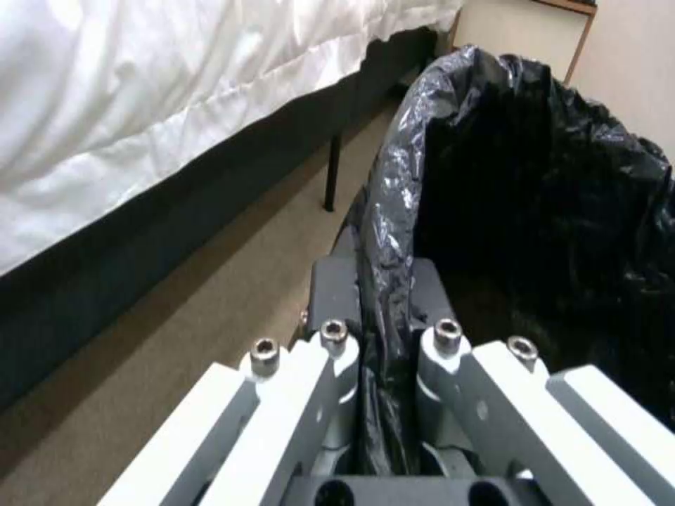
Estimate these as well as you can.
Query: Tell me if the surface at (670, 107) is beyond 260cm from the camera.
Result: No.
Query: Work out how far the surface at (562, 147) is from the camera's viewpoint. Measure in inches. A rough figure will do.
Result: Approx. 7in.
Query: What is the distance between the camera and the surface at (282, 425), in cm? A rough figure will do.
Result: Approx. 7cm.
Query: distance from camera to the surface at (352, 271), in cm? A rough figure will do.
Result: Approx. 11cm.
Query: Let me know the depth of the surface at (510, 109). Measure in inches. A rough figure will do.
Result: Approx. 6in.
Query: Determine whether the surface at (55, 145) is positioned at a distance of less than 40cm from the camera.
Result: Yes.
